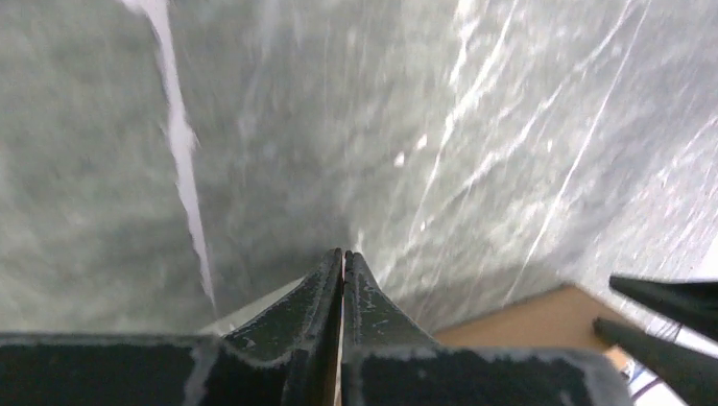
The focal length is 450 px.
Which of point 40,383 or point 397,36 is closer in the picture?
point 40,383

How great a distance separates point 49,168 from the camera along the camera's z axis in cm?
9.3

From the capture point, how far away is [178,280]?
12.3 centimetres

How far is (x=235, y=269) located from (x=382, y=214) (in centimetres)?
5.5

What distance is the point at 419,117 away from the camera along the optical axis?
15.0 centimetres

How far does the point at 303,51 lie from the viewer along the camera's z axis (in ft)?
0.379

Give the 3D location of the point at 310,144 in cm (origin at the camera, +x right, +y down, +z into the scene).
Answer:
(-1.4, -1.7, 12.9)

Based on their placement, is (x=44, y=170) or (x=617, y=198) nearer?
(x=44, y=170)

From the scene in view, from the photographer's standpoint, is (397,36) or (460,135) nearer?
(397,36)

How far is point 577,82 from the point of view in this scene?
199 millimetres

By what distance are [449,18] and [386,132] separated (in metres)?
0.040

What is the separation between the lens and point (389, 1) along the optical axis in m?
0.124

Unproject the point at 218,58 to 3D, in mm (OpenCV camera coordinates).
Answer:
(-32, -33, 104)

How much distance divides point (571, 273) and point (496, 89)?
18.2 cm

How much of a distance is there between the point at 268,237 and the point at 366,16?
2.69 inches

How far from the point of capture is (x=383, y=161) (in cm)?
14.9

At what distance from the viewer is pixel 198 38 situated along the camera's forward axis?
9.9 cm
